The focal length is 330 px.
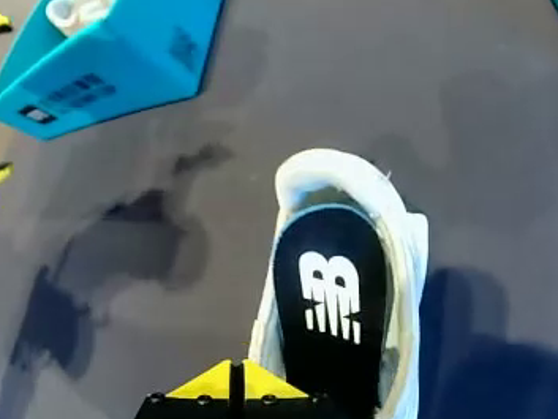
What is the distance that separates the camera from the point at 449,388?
184 millimetres

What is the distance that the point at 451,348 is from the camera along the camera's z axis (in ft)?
0.63

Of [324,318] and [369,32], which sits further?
[369,32]

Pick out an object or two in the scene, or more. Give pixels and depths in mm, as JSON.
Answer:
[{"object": "dark insole", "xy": [329, 294], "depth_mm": 153}]

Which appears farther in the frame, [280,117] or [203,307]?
[280,117]

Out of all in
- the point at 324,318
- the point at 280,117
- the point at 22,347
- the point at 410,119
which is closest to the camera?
the point at 324,318

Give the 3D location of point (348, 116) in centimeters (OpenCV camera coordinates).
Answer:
(5.9, -7.8, 26.8)

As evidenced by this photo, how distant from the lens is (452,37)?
248mm

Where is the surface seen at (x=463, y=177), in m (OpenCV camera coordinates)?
(0.137, -0.026, 0.220)

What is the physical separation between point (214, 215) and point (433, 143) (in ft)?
0.64

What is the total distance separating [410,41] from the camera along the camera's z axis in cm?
26.4

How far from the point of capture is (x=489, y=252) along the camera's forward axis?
20.0 centimetres

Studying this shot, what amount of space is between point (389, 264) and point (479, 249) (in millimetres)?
108

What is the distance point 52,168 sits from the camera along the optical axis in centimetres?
44.5

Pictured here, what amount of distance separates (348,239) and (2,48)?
182.2cm

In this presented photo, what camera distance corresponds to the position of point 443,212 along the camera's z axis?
220 millimetres

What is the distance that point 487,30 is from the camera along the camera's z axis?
0.23 m

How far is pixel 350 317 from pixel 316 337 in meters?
0.02
